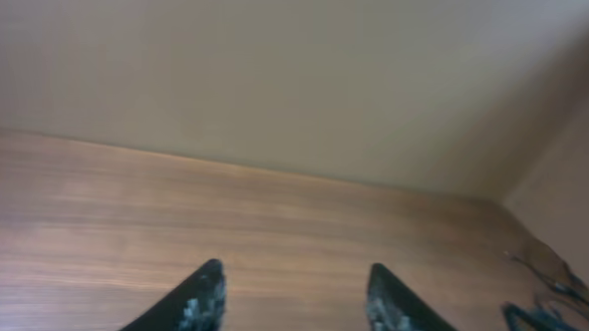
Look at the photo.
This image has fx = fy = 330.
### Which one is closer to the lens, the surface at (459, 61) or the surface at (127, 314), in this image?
The surface at (127, 314).

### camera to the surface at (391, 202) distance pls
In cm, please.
92.1 cm.

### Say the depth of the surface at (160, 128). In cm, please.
77.9 cm.

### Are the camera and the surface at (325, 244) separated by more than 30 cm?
Yes.

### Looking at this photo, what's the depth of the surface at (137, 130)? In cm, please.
77.4 cm.

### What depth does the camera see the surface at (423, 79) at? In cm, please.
80.0 cm.

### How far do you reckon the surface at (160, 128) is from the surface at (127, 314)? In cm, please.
43.5 cm.

